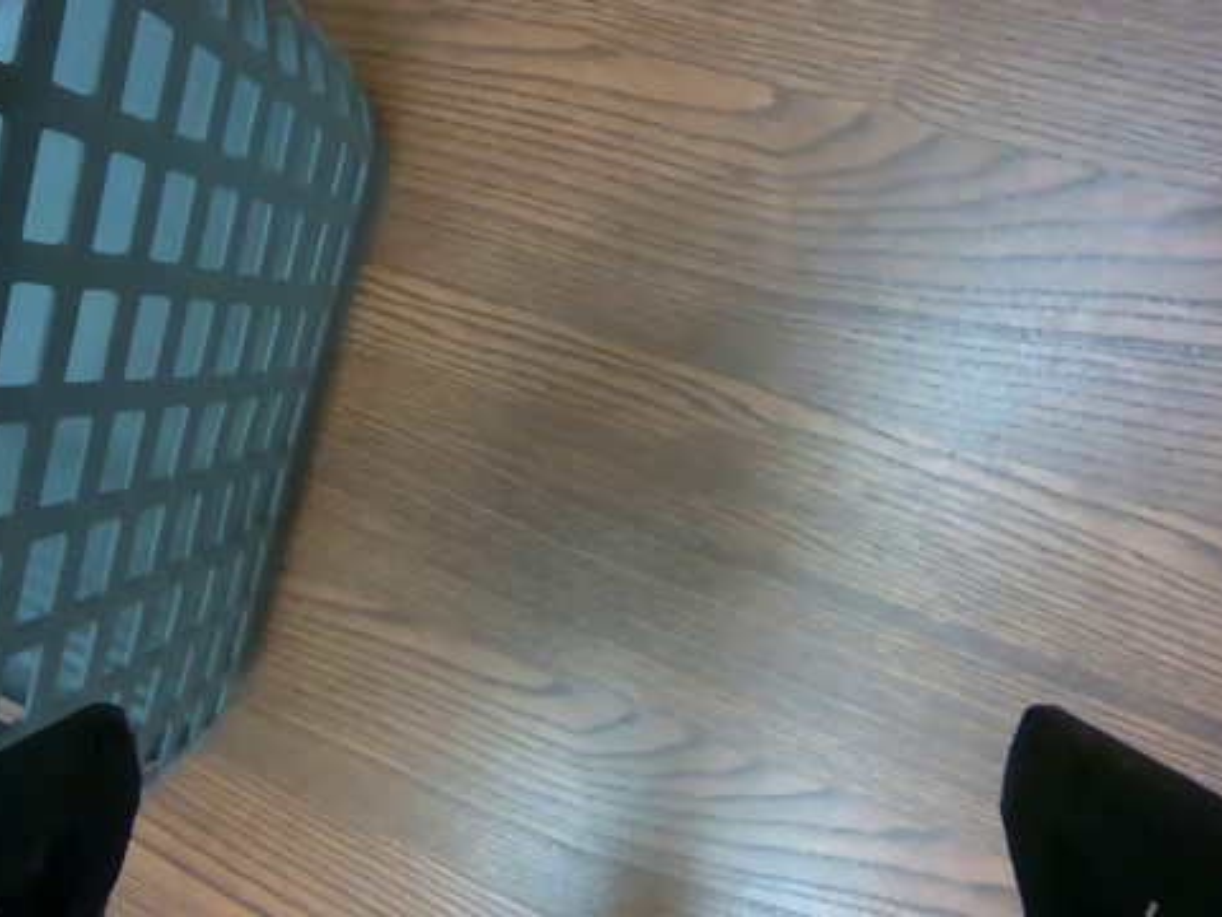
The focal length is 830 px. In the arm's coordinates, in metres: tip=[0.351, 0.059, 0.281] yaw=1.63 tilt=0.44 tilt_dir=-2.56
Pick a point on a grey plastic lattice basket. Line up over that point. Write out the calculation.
Grey plastic lattice basket: at (98, 161)
Going straight down, the gripper lands at: (697, 487)
Gap right in the picture ≈ -0.137 m
Gap up in the picture ≈ 0.098 m
Picture right, in the arm's axes = (cos(yaw), sin(yaw)) = (cos(1.63), sin(1.63)) = (-0.059, 0.998)
Picture up, in the arm's axes = (-sin(yaw), cos(yaw)) = (-0.998, -0.059)
Move = gap right × picture right + gap up × picture up = -0.137 × (-0.059, 0.998) + 0.098 × (-0.998, -0.059) = (-0.090, -0.143) m
Target = tip + move = (0.351, 0.059) + (-0.090, -0.143) = (0.261, -0.084) m
Distance to move = √((-0.090)² + (-0.143)²) = 0.169 m
Already lined up (within 0.02 m)? 0.169 ≥ 0.02, so no
